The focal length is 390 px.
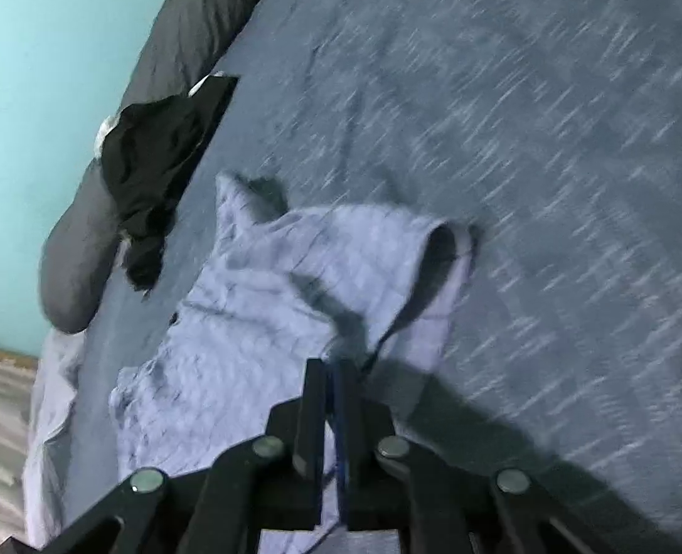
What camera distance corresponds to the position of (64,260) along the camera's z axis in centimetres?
99.0

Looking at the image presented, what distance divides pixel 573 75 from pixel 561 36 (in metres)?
0.02

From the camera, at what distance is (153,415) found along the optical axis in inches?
10.83

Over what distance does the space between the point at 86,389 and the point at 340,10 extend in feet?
3.42

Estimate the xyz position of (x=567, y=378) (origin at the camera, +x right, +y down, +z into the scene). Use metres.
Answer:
(0.056, 0.025, 0.082)

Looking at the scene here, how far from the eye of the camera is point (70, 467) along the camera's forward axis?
850 millimetres

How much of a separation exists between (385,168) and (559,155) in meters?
0.08

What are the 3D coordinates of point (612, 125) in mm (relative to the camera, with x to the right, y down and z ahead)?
(79, -43, 85)

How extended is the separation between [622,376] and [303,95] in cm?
27.2

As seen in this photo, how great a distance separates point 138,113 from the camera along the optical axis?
641mm

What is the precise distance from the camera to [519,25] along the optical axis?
0.12 meters

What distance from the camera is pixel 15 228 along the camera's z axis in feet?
3.63

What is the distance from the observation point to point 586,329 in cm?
8.1

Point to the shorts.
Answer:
(266, 293)

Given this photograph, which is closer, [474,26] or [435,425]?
[435,425]

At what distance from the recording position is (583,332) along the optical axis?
82 mm

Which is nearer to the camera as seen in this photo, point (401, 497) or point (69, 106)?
point (401, 497)
